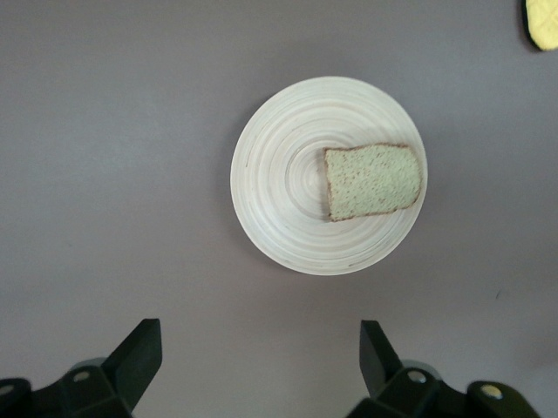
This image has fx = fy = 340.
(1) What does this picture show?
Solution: A slice of bread rests on a round, pale plate on a grey surface, with two black gripper parts at the bottom and part of a yellow object in the top right corner.
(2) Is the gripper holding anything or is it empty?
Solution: It is empty.
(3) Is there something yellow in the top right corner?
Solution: Yes, partly in view.
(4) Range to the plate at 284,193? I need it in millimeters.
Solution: Its depth is about 537 mm.
